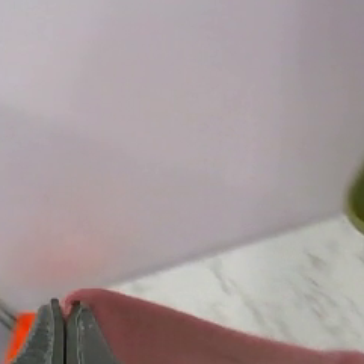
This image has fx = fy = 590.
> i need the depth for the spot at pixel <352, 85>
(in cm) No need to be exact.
Approx. 83 centimetres
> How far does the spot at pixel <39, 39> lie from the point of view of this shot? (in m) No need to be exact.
Approx. 0.82 metres
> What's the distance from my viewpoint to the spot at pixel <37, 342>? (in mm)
Approx. 111 millimetres
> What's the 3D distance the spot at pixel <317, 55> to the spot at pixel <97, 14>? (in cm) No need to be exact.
Approx. 29 centimetres
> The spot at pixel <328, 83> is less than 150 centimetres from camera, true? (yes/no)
Yes
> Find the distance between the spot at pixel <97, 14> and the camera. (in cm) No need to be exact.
Approx. 79 centimetres
